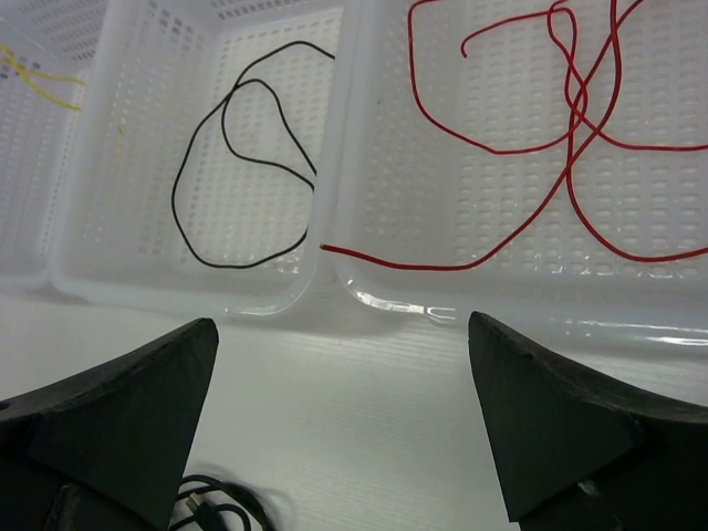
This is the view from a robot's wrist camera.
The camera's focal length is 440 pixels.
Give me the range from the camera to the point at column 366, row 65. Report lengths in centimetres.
27.6 cm

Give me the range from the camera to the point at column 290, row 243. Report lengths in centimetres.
39.1 cm

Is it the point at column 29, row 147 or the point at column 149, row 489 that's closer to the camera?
The point at column 149, row 489

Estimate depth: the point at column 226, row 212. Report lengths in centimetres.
42.9 cm

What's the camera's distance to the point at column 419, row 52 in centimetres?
31.8 cm

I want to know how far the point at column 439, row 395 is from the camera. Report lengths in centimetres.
31.6 cm

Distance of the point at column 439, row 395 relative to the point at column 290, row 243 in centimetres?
18.1 cm

